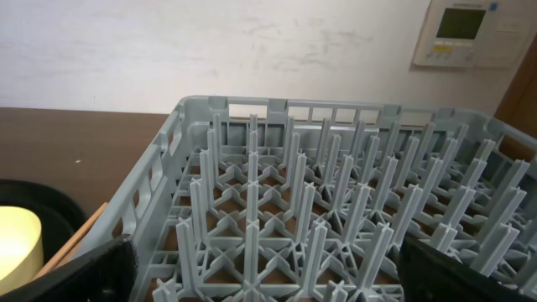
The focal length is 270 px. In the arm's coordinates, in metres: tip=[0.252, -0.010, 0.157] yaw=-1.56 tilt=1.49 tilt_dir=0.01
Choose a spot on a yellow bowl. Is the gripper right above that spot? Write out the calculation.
Yellow bowl: pixel (21, 247)
Where the gripper would land: below the picture
Error right in the picture ≈ -0.207 m
Error up in the picture ≈ 0.096 m
Picture right, in the arm's axes = (cos(yaw), sin(yaw)) = (cos(-1.56), sin(-1.56)) = (0.011, -1.000)
Picture up, in the arm's axes = (-sin(yaw), cos(yaw)) = (1.000, 0.011)
Move = error right * picture right + error up * picture up = -0.207 * (0.011, -1.000) + 0.096 * (1.000, 0.011) = (0.094, 0.208) m
Target = tip + move = (0.252, -0.010) + (0.094, 0.208) = (0.346, 0.198) m
Distance to move = sqrt(0.094^2 + 0.208^2) = 0.228 m
Lined up (within 0.02 m)? 0.228 >= 0.02, so no
